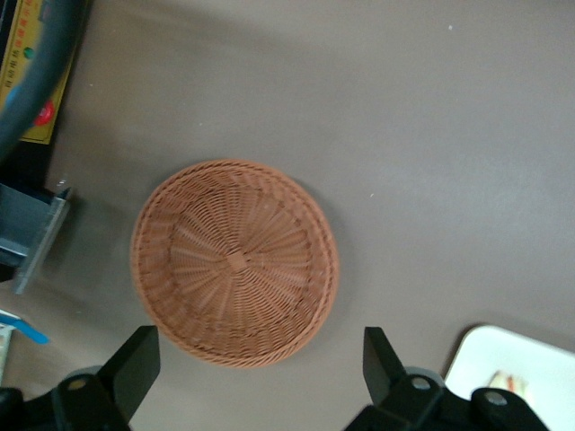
Query: How much space is there between your fingertips and the basket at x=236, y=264 (mm)? Just the number.
Result: 356
